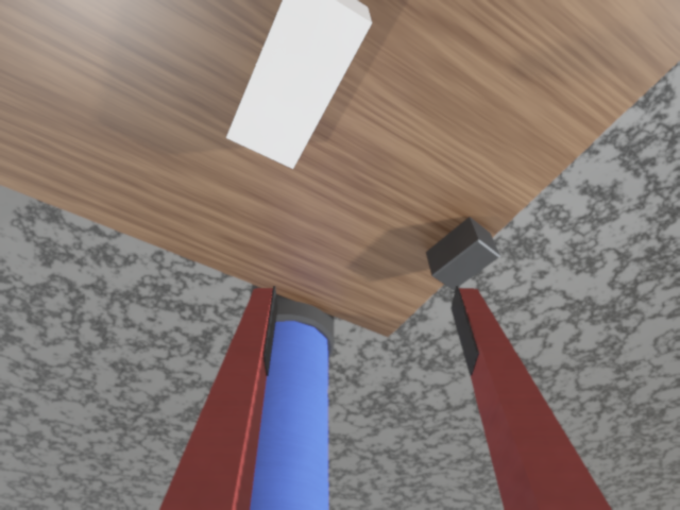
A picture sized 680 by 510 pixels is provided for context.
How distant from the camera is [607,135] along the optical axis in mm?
1157

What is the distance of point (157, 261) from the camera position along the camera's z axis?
4.671 feet

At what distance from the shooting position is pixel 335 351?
1.740 meters

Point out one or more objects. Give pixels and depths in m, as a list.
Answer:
- block [298,74]: 0.243 m

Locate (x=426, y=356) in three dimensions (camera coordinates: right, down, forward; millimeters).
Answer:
(348, 408, 1770)

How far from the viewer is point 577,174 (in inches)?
48.54

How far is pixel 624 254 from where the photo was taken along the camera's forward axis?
142.8cm

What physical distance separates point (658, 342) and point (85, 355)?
2256 mm

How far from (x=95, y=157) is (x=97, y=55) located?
74mm

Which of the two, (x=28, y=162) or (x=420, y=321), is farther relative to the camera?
(x=420, y=321)

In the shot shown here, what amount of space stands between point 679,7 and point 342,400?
1899mm

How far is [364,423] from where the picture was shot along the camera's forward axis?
2.108 m

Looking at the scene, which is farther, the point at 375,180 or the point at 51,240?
the point at 51,240

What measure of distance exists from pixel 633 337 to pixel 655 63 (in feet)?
5.802

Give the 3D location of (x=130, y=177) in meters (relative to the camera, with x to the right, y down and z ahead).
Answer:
(-0.155, -0.057, 0.325)

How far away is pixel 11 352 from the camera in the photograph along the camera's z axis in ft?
5.638

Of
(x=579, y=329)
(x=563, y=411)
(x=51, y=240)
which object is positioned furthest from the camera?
(x=563, y=411)

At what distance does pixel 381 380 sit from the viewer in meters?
1.878
